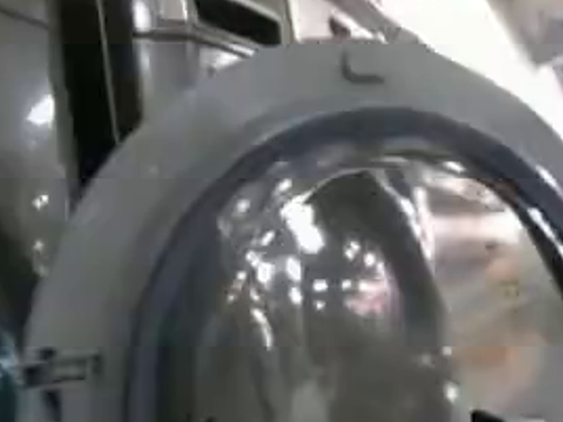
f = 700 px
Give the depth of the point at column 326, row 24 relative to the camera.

89.9 centimetres

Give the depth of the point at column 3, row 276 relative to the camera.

44.7 centimetres

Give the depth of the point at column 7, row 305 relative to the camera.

44.6 centimetres

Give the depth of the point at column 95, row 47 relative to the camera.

64.3 centimetres

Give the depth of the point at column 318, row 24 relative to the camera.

87.3 centimetres

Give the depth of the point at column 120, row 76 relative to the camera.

63.0 centimetres

